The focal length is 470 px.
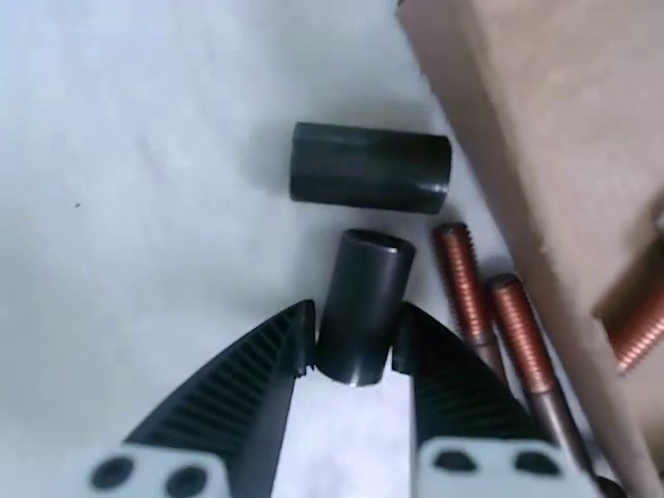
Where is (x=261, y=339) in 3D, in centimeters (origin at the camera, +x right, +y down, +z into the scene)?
(-2.0, 2.2, 11.5)

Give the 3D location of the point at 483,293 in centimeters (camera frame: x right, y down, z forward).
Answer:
(4.0, 1.2, 13.3)

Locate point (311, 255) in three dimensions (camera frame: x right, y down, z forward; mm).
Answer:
(-9, 2, 137)

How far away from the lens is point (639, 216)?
132mm

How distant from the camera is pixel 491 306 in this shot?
0.13m

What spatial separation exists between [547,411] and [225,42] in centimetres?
13.6

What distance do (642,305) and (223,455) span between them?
118mm

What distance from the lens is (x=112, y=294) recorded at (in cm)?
13.5

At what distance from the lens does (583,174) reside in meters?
0.13

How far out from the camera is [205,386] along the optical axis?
0.320 feet

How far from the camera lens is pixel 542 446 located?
0.08 metres

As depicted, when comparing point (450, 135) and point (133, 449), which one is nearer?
point (133, 449)

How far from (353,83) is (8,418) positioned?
14.3 centimetres

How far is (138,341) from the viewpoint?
0.14 m

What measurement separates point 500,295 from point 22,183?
13.5cm

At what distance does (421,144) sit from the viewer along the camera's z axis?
116 mm

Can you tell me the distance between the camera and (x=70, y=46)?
0.12 m

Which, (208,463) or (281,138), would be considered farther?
(281,138)

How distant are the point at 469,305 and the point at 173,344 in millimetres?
87

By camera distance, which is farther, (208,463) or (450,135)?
(450,135)
